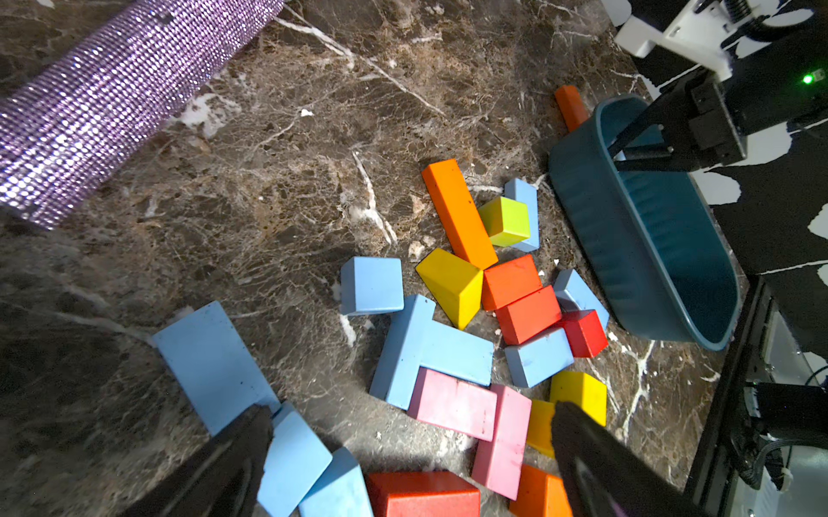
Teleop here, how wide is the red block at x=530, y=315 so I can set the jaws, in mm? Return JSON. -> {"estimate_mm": 30}
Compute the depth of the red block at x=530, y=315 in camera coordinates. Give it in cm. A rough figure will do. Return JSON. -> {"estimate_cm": 24}
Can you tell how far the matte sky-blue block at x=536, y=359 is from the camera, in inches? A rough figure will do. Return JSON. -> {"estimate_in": 9}
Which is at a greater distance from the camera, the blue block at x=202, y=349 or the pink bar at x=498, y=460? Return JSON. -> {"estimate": "pink bar"}
